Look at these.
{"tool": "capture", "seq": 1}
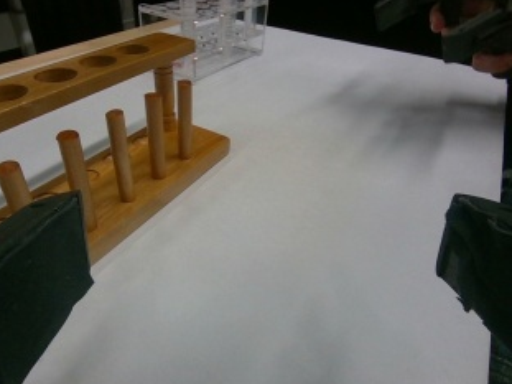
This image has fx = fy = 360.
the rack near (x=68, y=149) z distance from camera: 6.3 inches
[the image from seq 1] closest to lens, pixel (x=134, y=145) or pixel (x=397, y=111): pixel (x=134, y=145)
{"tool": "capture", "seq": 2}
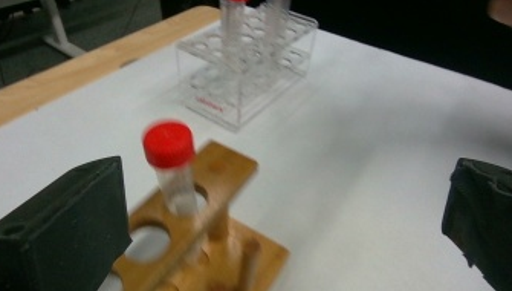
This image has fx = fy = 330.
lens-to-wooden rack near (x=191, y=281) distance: 8.3 inches
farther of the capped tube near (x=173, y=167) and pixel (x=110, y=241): the capped tube near (x=173, y=167)
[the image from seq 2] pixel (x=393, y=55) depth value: 20.1 inches
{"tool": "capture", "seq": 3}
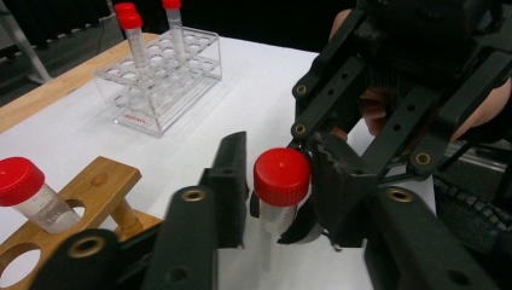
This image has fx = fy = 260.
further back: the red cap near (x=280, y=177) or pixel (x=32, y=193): pixel (x=32, y=193)
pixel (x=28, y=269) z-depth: 8.4 inches
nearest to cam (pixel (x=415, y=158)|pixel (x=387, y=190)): pixel (x=387, y=190)
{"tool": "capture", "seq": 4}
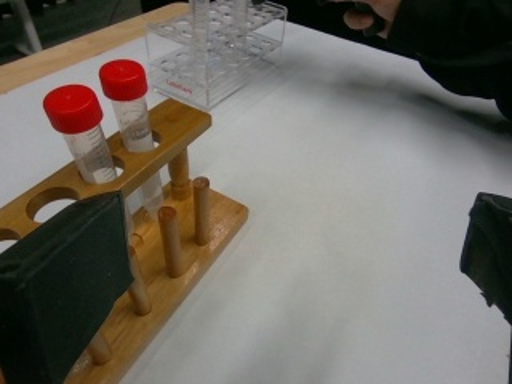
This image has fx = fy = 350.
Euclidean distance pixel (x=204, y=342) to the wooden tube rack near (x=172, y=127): 5.2 inches
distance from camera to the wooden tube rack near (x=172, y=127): 8.4 inches
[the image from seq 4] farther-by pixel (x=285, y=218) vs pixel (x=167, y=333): 2.8 inches
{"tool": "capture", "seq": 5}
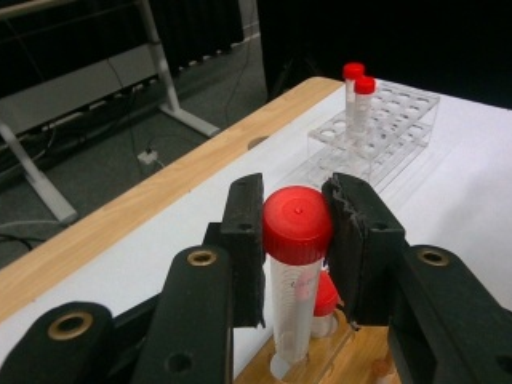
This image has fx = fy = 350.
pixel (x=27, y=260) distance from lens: 16.4 inches
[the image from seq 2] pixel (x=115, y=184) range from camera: 3.1 inches
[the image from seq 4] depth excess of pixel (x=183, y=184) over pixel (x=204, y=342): 1.8 inches
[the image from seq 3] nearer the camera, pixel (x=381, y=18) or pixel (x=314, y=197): pixel (x=314, y=197)
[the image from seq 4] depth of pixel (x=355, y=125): 15.0 inches
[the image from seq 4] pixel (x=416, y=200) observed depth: 12.1 inches
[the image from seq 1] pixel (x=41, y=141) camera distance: 11.4 inches
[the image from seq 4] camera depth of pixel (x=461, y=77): 14.2 inches
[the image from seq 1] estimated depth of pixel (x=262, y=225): 9.2 inches
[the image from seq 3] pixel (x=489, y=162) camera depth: 44.0 inches
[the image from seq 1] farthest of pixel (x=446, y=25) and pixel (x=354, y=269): pixel (x=446, y=25)
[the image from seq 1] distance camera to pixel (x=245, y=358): 6.4 inches
